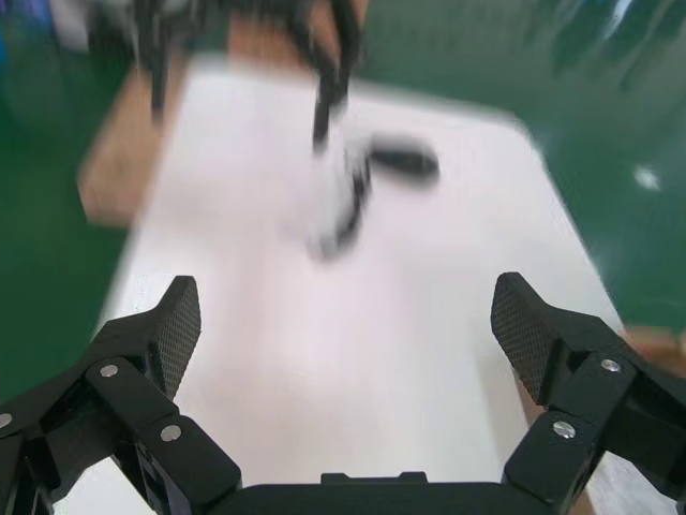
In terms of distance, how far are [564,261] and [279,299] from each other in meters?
0.421

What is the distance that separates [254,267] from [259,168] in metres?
0.153

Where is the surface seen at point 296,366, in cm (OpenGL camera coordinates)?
(-4.4, -10.2, -43.4)

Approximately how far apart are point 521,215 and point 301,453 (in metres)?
0.491

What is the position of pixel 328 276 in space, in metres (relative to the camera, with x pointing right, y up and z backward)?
(-0.016, -0.021, -0.510)

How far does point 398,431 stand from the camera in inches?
16.74

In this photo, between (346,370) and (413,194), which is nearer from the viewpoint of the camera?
(346,370)

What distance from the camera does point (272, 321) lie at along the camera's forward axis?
455 mm

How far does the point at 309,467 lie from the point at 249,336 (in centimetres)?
12.8

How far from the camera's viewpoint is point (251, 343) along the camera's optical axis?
0.433 m

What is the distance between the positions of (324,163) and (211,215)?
0.184 m

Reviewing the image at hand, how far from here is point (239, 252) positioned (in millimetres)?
492

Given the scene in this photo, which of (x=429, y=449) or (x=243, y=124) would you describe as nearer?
(x=429, y=449)

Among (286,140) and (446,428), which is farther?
(286,140)

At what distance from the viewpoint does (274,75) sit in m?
0.721

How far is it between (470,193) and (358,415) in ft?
1.304

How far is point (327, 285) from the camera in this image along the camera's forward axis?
1.648ft

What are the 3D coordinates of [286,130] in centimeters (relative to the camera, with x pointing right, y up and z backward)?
(-7.8, 17.5, -64.3)

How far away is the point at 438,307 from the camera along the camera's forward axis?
0.536m

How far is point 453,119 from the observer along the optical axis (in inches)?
31.95

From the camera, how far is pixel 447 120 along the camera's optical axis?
0.800 meters
